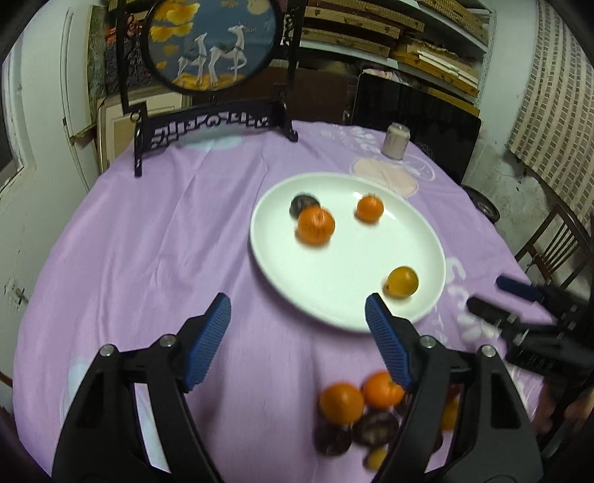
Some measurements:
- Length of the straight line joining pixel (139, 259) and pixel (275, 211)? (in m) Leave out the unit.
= 0.189
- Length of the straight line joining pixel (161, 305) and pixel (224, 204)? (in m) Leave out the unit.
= 0.176
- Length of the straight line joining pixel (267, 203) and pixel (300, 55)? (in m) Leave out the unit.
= 1.142
